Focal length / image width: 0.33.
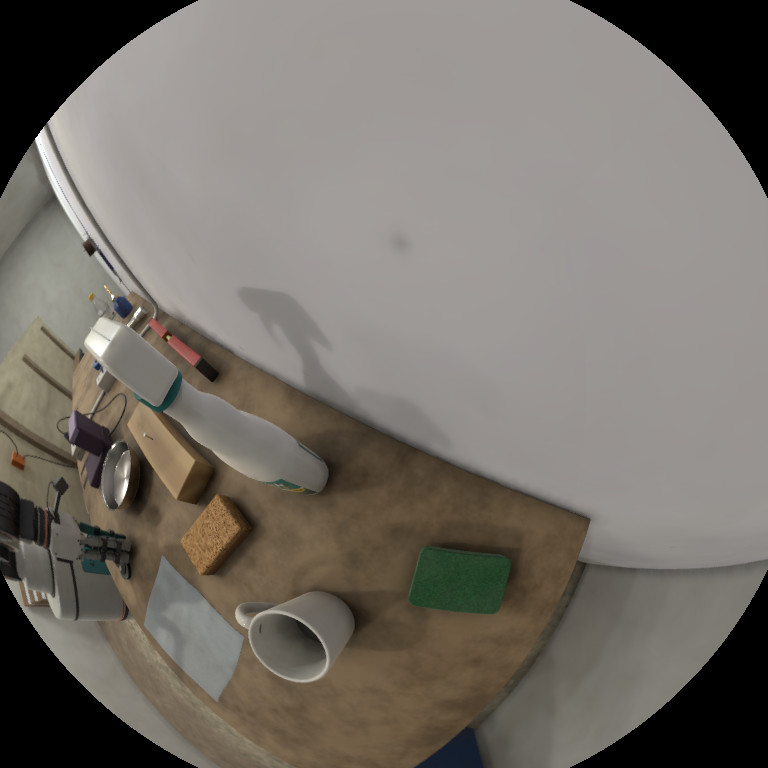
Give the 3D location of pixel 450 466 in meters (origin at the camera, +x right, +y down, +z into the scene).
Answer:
(0.078, 0.096, 0.283)

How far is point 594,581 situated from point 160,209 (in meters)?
1.571

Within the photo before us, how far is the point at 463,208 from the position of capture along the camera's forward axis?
0.062m

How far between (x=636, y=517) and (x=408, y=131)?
358 millimetres

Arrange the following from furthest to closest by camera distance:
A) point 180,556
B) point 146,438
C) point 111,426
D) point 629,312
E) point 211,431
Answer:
1. point 111,426
2. point 146,438
3. point 180,556
4. point 211,431
5. point 629,312

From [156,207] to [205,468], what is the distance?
1.096 feet

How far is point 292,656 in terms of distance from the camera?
0.139 meters

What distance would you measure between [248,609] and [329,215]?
33.8 cm

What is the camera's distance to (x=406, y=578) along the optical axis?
0.223 metres

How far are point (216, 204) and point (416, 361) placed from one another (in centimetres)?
15.8

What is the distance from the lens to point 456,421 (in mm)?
187

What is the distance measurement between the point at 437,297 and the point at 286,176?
0.270 feet

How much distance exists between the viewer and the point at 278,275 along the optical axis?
0.141 meters

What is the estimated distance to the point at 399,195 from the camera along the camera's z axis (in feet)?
0.222

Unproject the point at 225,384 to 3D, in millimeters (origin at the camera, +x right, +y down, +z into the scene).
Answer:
(-278, 1, 393)

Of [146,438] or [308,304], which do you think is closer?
[308,304]

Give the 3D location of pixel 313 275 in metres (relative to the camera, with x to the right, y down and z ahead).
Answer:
(-0.038, -0.058, 0.126)

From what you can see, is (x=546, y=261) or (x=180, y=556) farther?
(x=180, y=556)

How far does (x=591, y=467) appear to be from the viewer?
0.135 metres

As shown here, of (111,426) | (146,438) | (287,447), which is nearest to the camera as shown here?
(287,447)

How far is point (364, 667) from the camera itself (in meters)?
0.164

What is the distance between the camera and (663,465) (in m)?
0.085

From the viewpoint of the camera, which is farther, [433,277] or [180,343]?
[180,343]
